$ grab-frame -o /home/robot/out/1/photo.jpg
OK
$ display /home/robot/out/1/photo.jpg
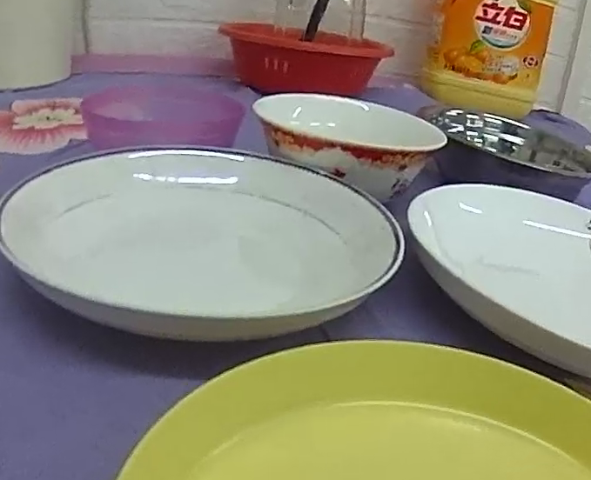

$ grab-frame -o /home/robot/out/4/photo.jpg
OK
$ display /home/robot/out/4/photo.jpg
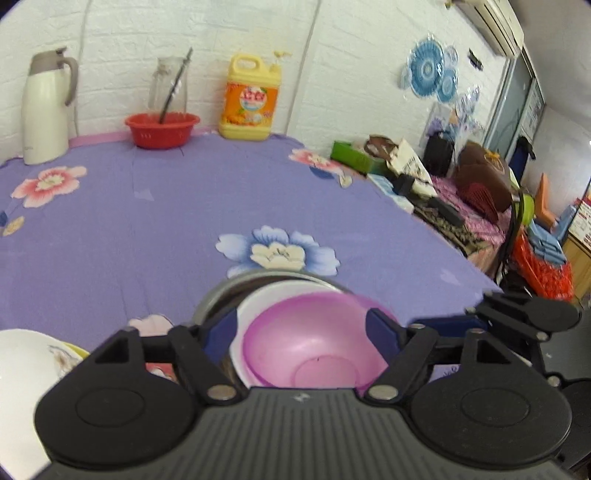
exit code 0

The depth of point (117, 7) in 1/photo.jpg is 71.7 cm.
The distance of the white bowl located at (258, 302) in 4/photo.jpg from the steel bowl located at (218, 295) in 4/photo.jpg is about 2.9 cm.
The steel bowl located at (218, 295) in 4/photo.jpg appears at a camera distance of 18.1 cm.
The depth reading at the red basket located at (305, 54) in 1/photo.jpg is 60.7 cm.
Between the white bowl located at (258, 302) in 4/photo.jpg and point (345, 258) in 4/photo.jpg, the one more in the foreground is the white bowl located at (258, 302) in 4/photo.jpg.
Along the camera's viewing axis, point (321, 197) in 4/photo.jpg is 47.9 cm out.
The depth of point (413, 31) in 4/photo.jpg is 83.0 cm.
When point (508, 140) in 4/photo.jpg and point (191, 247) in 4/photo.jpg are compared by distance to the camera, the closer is point (191, 247) in 4/photo.jpg.
